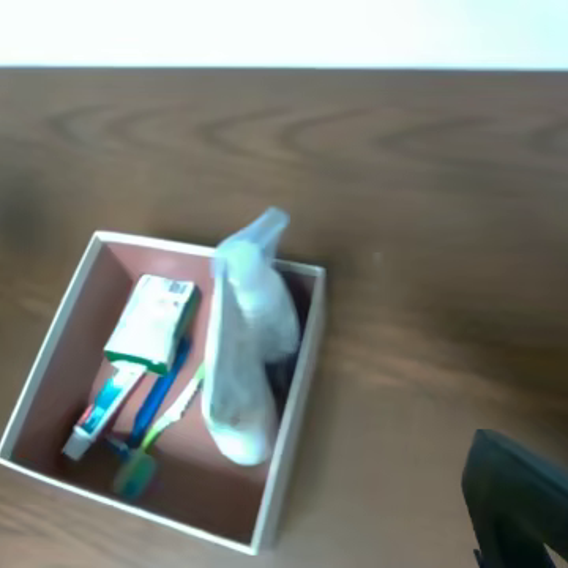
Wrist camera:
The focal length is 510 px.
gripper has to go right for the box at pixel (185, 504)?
no
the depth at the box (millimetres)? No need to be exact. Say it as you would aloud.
three hundred ninety-two millimetres
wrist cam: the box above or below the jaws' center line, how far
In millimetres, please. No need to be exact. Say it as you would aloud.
down two hundred forty-seven millimetres
